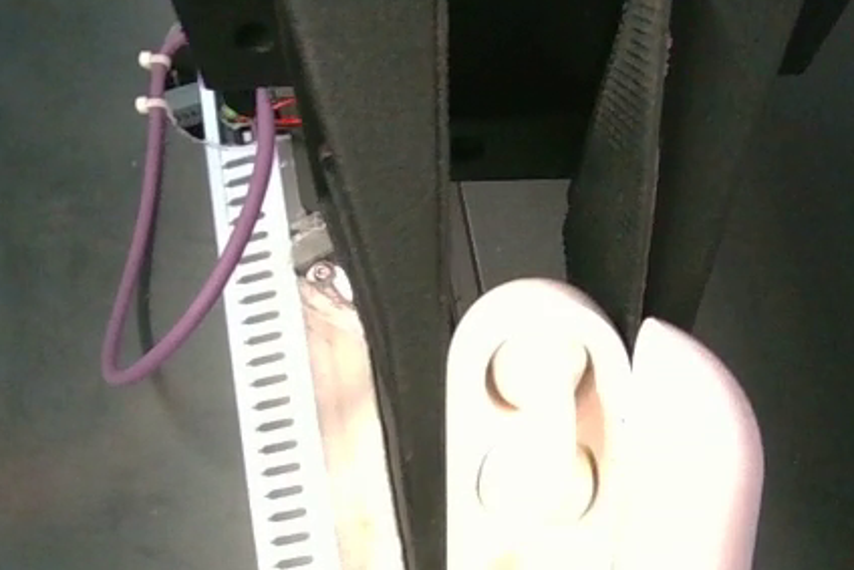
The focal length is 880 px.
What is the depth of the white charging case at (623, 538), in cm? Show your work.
Real span: about 4.1 cm
Endpoints: (448, 538), (754, 538)
Span in the image = 754 - 448 = 306 px
Distance from the camera = focal length * real span / span in the image = 880 * 4.1 / 306 = 11.8 cm
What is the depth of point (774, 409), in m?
0.382
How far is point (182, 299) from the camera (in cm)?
44.8
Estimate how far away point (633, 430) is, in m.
0.111
